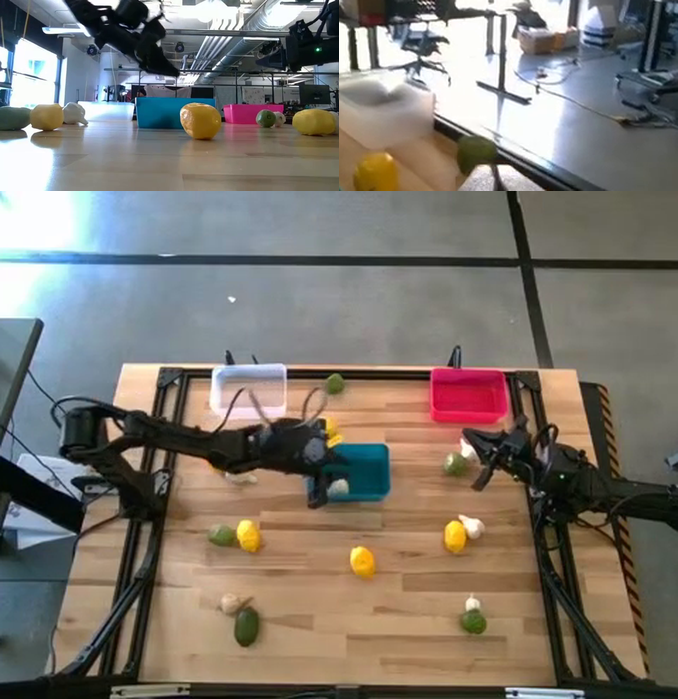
The depth of point (505, 120) is three hundred one centimetres.
The camera is separated from point (350, 17) by two hundred thirty-five centimetres.
Along the camera's viewing axis, point (665, 0) is three hundred forty-nine centimetres out.
Seen from the camera, point (391, 34) lies at a depth of three hundred sixty-seven centimetres.
The range from the camera to point (558, 143) is two hundred sixty-eight centimetres.
The Euclidean distance from point (350, 17) to point (569, 11) measures three hundred sixty-six centimetres.
